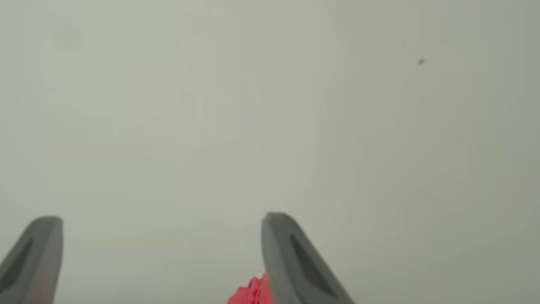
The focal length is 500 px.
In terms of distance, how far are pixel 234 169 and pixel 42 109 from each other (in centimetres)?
20.9

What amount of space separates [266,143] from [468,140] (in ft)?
0.66

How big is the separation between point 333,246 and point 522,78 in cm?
24.4

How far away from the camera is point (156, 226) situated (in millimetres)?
541

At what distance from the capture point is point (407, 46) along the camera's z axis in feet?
1.73

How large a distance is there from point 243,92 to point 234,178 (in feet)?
0.29

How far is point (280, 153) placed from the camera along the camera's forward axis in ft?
1.76

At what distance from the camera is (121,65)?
0.50 m

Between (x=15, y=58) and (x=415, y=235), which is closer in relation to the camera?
(x=15, y=58)

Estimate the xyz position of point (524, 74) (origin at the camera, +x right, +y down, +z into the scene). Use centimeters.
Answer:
(24.1, -7.2, 54.6)

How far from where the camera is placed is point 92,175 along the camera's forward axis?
0.52m

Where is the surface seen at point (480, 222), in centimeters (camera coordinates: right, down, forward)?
(22.1, 7.8, 57.8)

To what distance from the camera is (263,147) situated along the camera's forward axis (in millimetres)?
534

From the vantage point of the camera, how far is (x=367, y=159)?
55.0 centimetres

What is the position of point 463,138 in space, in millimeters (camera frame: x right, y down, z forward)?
(192, -12, 555)

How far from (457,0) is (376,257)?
0.27 meters

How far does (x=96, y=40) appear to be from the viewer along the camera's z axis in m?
0.49

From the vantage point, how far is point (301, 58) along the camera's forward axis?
0.52 meters

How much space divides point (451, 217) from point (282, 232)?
1.659 feet
